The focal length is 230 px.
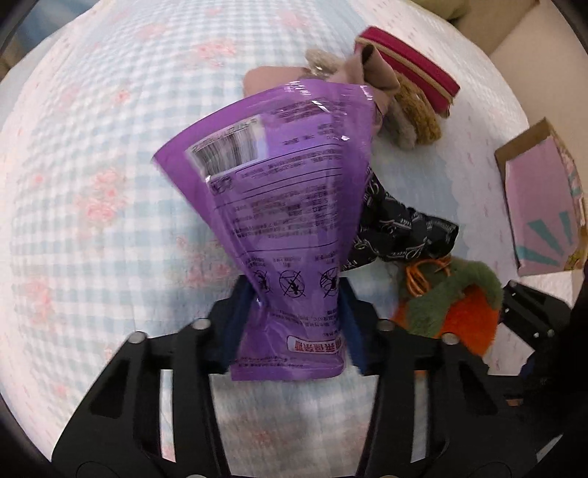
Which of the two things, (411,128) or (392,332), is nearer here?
(392,332)

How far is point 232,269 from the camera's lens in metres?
0.10

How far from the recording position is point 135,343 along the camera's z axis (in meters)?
0.07

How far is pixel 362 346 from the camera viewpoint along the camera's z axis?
0.07 m

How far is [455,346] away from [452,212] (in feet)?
0.33

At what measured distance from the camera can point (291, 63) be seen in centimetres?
12.9

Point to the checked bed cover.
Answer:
(92,191)

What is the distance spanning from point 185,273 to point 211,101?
0.10 metres

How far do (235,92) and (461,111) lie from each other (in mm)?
224

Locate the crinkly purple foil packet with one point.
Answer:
[287, 206]

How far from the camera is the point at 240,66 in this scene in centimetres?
11.8

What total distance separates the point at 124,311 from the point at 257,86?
141 millimetres

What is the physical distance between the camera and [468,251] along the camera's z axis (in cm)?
12.5

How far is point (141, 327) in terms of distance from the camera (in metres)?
0.08

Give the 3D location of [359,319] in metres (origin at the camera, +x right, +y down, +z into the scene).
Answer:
(0.026, 0.033, 0.083)

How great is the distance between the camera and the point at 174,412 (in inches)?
1.53

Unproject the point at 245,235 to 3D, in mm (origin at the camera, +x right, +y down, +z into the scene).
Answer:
(-18, 0, 84)

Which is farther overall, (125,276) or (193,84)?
(193,84)

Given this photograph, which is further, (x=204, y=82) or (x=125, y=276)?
(x=204, y=82)
